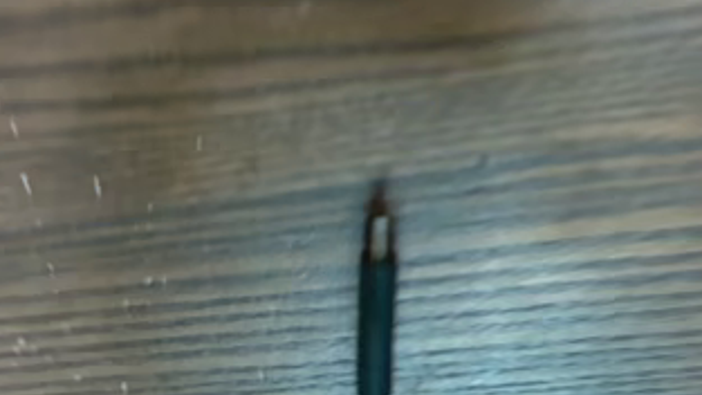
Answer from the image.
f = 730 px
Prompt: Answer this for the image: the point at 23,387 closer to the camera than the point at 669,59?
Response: No.

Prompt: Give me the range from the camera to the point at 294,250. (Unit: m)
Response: Estimated at 0.135 m.

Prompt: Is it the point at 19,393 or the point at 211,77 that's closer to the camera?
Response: The point at 211,77 is closest.

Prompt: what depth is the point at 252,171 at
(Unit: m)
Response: Roughly 0.130 m from the viewpoint.

